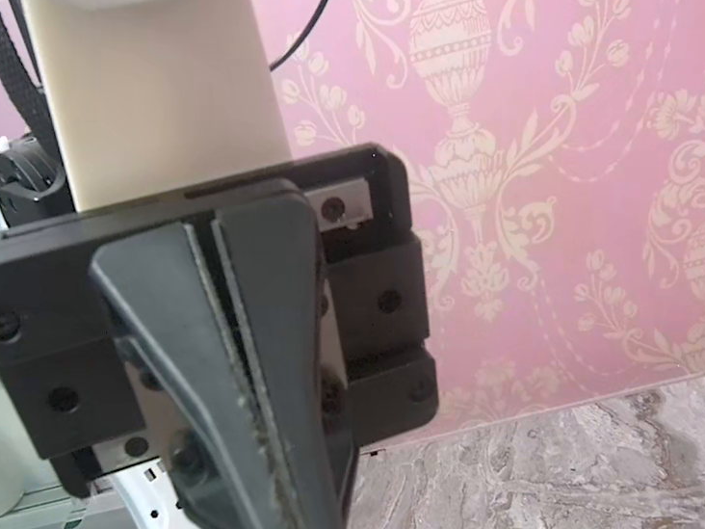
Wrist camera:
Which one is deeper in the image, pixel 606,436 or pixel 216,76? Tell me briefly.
pixel 606,436
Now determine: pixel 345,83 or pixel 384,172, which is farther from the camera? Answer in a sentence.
Pixel 345,83 lies farther out.
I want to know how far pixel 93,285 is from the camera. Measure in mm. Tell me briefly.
133 mm from the camera.
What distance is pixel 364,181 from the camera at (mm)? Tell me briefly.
165 mm or so.
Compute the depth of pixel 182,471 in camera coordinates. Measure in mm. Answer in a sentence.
It's roughly 147 mm from the lens.
